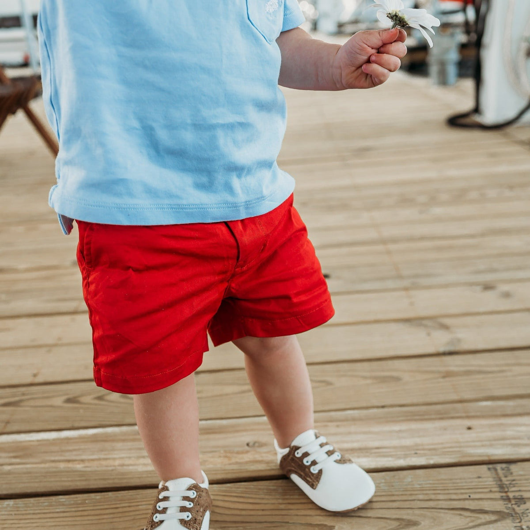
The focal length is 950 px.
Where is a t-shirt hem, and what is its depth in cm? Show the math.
Position in the image: (162, 211)
Edge pixels: (58, 215), (289, 194)
Size in pixels = sqrt((289 - 58)**2 + (215 - 194)**2) = 232 px
True size ~ 22.5 cm
Distance from the camera = focal length * true size / size in pixels = 950 * 22.5 / 232 = 92.1 cm
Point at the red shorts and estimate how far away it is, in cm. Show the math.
Position in the image: (193, 292)
Edge pixels: (89, 317), (318, 262)
Size in pixels = sqrt((318 - 89)**2 + (317 - 262)**2) = 236 px
True size ~ 23.5 cm
Distance from the camera = focal length * true size / size in pixels = 950 * 23.5 / 236 = 94.6 cm
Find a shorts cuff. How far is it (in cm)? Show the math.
Position in the image: (270, 325)
Edge pixels: (210, 336), (334, 313)
Size in pixels = sqrt((334 - 210)**2 + (336 - 313)**2) = 126 px
True size ~ 13.6 cm
Distance from the camera = focal length * true size / size in pixels = 950 * 13.6 / 126 = 102.5 cm
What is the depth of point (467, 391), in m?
1.225
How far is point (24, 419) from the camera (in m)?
1.232
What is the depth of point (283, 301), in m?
1.019
